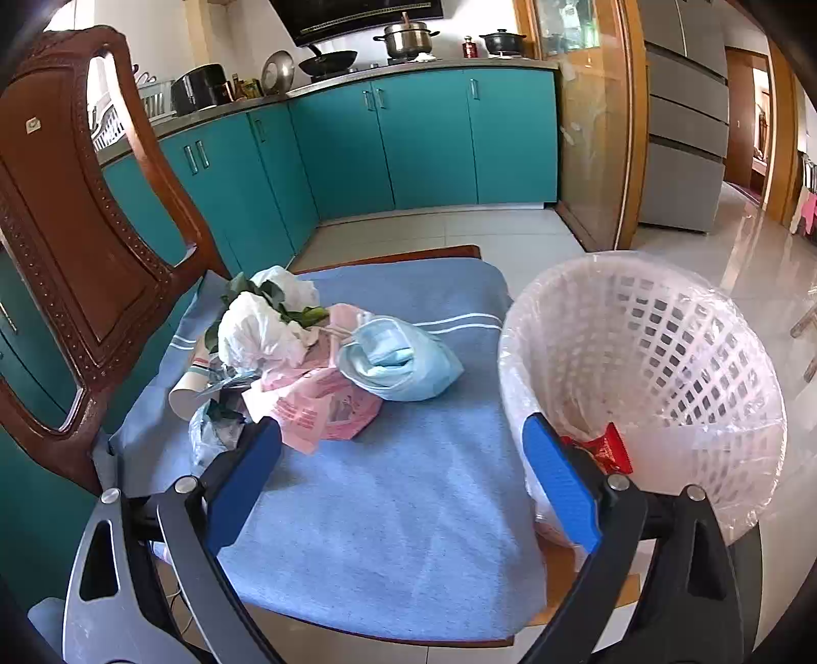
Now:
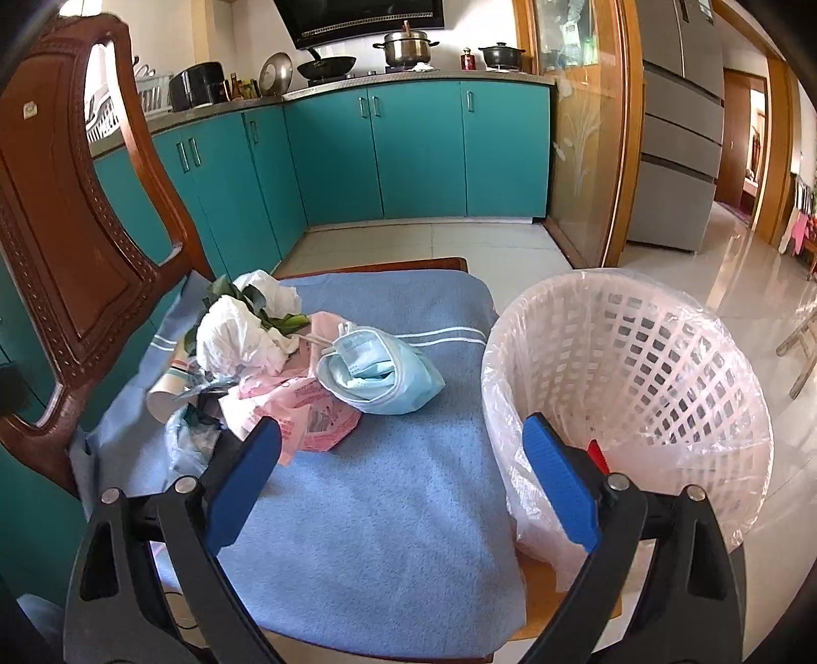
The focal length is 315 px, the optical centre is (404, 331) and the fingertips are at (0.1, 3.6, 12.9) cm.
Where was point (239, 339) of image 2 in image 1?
[260, 333]
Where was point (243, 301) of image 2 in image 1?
[262, 296]
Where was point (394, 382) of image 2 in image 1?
[413, 369]
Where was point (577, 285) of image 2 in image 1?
[590, 269]
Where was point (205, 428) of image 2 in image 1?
[228, 422]
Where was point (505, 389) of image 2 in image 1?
[522, 373]
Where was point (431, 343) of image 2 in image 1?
[449, 330]
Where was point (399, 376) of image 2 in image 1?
[418, 363]
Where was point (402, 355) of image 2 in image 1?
[421, 342]
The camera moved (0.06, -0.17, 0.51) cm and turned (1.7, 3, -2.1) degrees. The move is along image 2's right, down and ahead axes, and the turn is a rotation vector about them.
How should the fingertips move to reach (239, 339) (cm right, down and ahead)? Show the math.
In image 1: (260, 333)
Lens distortion: too large to triangulate
Depth ≈ 18.7 cm
Right of the camera ≈ -10.9 cm
Down from the camera ≈ 0.5 cm
From the fingertips = (right, down, depth) - fingertips = (-10.9, 0.5, 18.7) - (0.1, 3.6, 12.9) = (-11.0, -3.1, 5.8) cm
Between the fingers? no
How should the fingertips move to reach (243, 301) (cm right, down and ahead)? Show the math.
In image 1: (262, 296)
Lens distortion: too large to triangulate
Depth ≈ 21.8 cm
Right of the camera ≈ -12.3 cm
Down from the camera ≈ -2.3 cm
From the fingertips = (right, down, depth) - fingertips = (-12.3, -2.3, 21.8) - (0.1, 3.6, 12.9) = (-12.4, -5.9, 8.9) cm
Between the fingers? no
